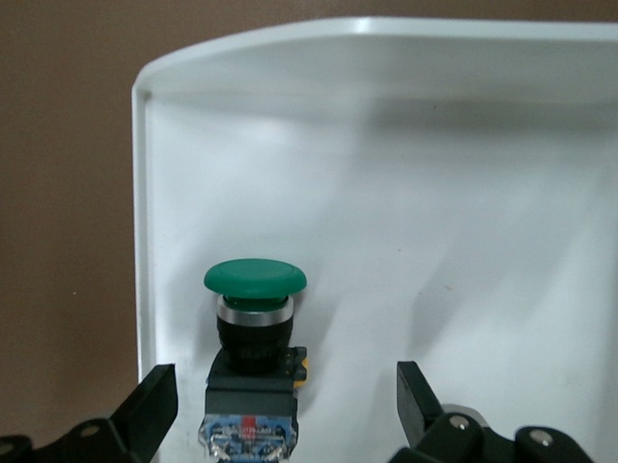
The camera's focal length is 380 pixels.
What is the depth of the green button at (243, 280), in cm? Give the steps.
Physical span ≈ 3.9 cm
Edges: (205, 283), (305, 277)
Span in the image = sqrt((305 - 205)^2 + (283 - 277)^2) = 100 px
Depth = focal length * physical span / span in the image = 380 * 3.9 / 100 = 14.8 cm
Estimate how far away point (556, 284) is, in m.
0.177
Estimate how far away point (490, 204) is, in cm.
17.1
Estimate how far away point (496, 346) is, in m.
0.179
